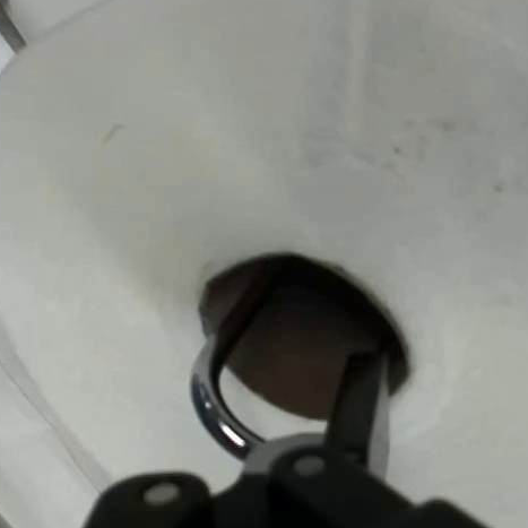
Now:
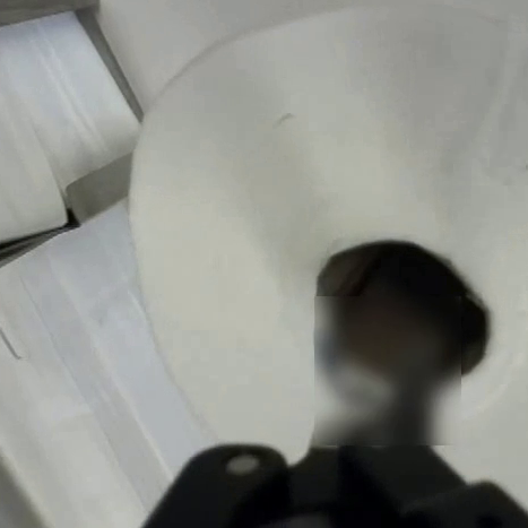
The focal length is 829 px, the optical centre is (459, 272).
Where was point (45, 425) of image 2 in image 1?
[1, 446]
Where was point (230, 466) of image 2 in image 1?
on the gripper
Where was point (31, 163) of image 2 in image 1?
out of view
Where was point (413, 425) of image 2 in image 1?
on the gripper
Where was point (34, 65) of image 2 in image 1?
out of view
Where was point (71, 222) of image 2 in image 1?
out of view
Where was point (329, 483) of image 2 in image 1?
on the gripper
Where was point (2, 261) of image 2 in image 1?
out of view
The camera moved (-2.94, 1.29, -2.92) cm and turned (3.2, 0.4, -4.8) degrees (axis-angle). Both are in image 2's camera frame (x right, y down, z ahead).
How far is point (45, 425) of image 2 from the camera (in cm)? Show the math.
Match in image 1: (1, 446)
Lens distortion: small
With the camera's turn undone = (1, 446) rotated by (-3.2, -0.4, 4.8) degrees = (-27, 456)
Parallax in x = -27 − 45 = -72 px
Pixels from centre = -27 − 459 = -486 px
Depth = (focal length × move right − pixels from centre × move ahead) / parallax = (829 × (-2.94) − (-486) × (-2.92)) / (-72) = (-2437.26 − 1419.12) / (-72) = -3856.38 / (-72) = 53.6 cm
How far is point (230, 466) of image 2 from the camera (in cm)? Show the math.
Match in image 1: it moves with the camera, so can't triangulate
Estimated depth ≈ 11.1 cm
